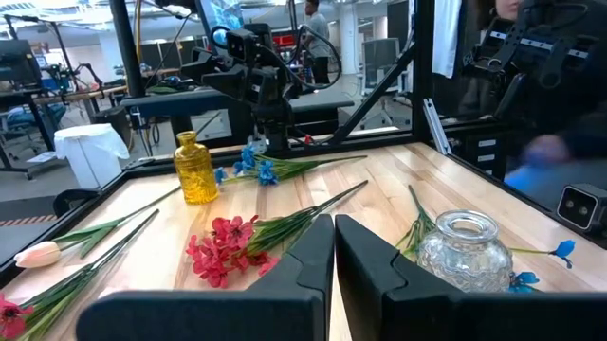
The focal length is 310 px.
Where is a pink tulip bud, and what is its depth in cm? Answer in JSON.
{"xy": [43, 254], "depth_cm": 40.9}
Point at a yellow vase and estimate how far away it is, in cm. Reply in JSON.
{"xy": [193, 156], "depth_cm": 54.0}
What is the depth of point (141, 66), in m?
1.101
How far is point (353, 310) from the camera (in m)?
0.081
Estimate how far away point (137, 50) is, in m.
1.035
